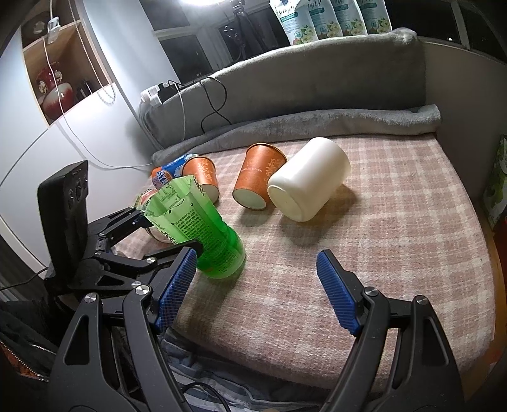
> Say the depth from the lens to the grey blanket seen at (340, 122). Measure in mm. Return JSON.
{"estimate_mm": 332}
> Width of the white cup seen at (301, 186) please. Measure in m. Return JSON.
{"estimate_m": 0.067}
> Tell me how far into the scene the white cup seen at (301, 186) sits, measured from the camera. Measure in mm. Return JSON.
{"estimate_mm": 204}
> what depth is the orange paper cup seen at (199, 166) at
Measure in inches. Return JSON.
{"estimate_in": 13.7}
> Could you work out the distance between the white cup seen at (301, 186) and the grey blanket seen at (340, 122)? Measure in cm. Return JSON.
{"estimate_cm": 22.1}
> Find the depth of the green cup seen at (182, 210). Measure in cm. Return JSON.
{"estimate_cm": 16.2}
